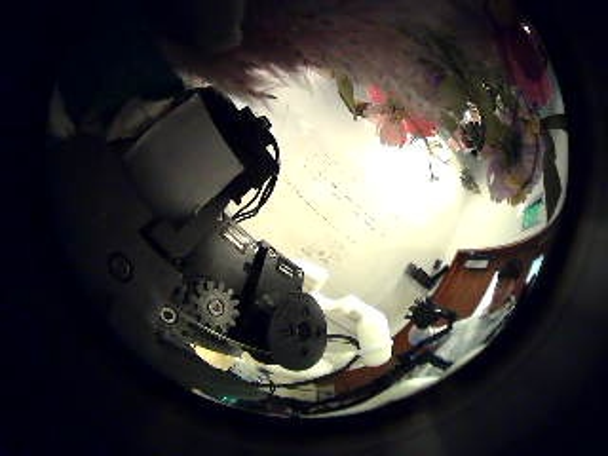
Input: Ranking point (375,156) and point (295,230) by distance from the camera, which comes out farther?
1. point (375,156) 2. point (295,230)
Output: 1
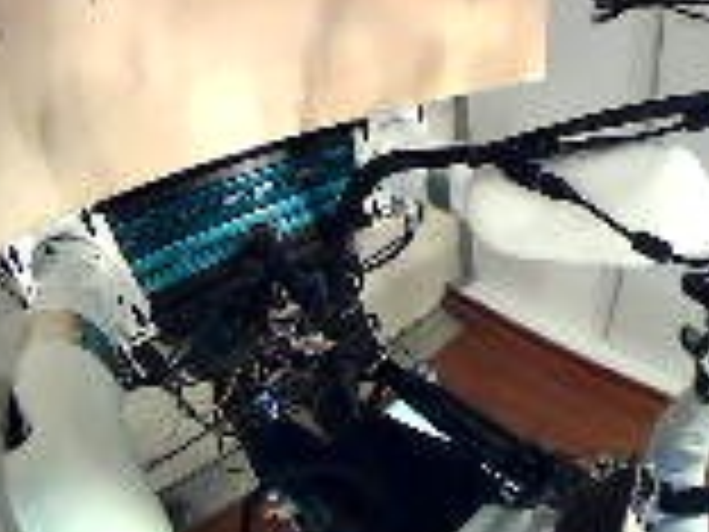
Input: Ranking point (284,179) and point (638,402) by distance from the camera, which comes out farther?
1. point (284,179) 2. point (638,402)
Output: 2
